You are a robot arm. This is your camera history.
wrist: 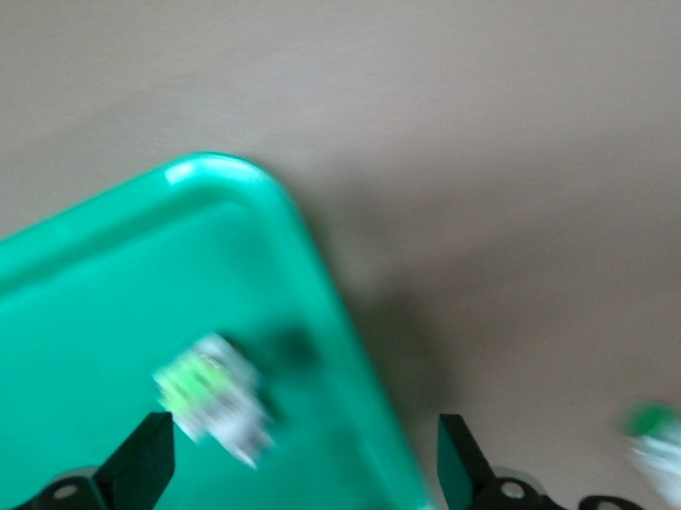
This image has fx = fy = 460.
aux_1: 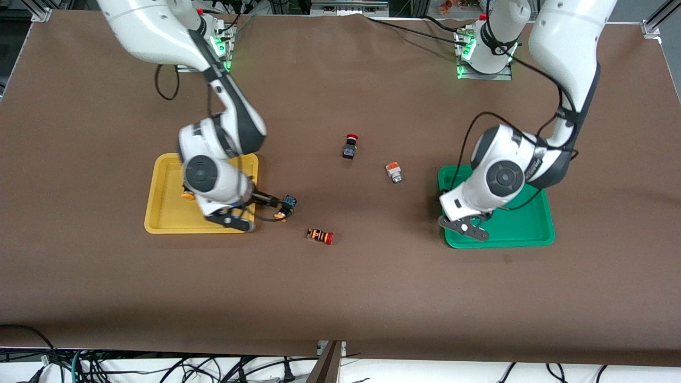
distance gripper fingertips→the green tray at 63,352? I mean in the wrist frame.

Distance is 16.4 cm.

